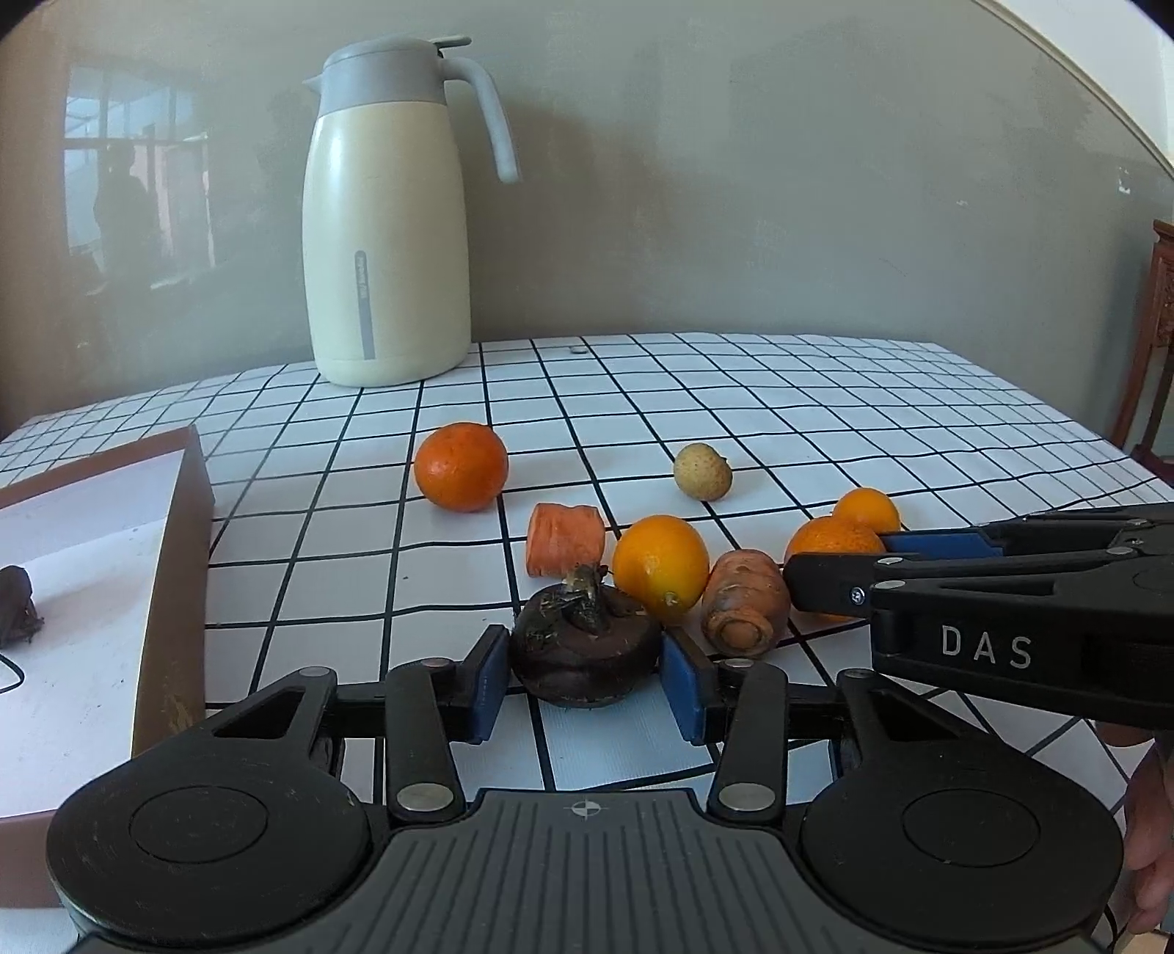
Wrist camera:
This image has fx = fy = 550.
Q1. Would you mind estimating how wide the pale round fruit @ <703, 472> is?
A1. ~2.9 cm

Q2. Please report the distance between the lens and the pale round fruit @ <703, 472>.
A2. ~24.9 cm

